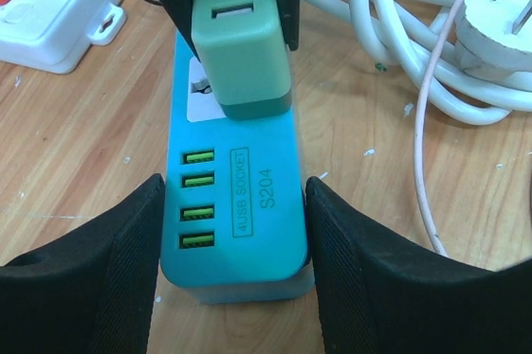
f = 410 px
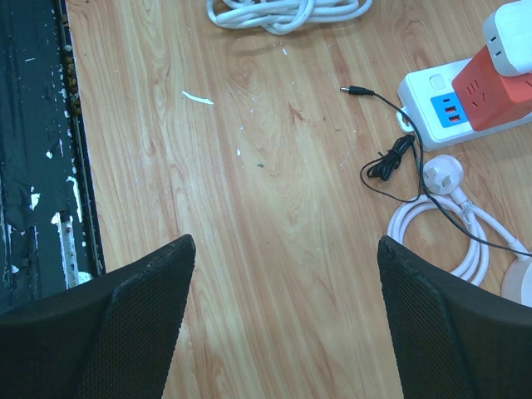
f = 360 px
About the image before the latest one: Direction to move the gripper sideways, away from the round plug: left.
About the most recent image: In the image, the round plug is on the right.
